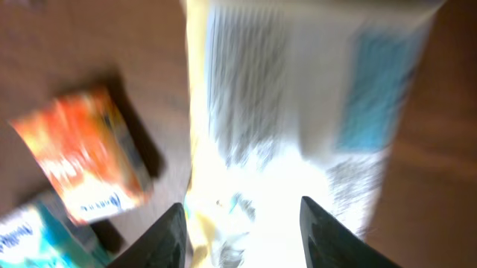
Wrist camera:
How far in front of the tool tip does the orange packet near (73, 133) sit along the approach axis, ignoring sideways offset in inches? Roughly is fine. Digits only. 2
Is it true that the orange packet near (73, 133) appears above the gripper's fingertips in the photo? yes
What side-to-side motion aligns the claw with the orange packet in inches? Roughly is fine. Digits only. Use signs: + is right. -4
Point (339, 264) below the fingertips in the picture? yes
